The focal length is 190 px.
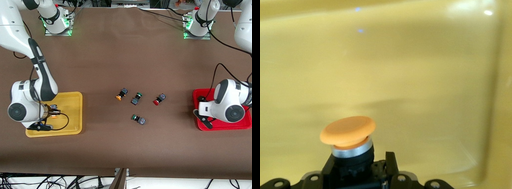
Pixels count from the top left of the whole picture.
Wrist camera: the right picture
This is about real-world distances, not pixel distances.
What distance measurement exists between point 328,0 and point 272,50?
0.067 metres

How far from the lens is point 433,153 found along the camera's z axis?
22.2cm

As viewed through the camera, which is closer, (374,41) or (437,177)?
(374,41)

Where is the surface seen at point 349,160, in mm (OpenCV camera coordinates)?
(-26, 46, 133)

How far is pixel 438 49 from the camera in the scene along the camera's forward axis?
18.0cm

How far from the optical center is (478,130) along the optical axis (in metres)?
0.218

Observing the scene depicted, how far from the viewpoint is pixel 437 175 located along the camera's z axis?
0.235 meters

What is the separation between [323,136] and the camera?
0.137 m

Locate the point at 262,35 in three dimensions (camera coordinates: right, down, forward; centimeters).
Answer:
(-10.8, -5.1, 16.0)

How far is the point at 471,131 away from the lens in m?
0.217

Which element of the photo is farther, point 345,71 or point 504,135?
point 504,135

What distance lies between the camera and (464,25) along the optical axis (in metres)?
0.175

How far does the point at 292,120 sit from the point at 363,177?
0.333 feet

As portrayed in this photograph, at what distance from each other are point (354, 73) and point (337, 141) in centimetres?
7.1

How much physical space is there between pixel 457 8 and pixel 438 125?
0.116 metres

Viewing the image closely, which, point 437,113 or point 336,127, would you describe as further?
point 437,113

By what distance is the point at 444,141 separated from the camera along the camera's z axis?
0.218 m
